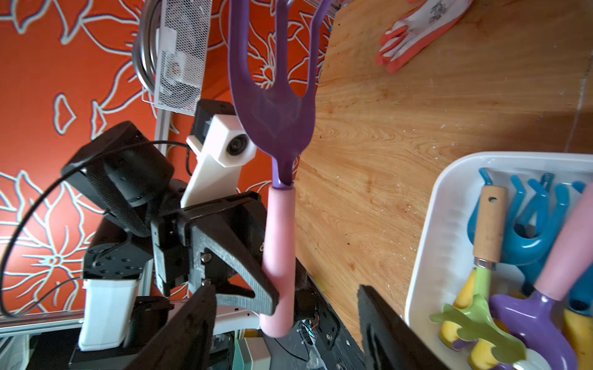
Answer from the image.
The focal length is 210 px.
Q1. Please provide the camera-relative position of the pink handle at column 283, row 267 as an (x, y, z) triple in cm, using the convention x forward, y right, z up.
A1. 14.5, -0.5, -5.7

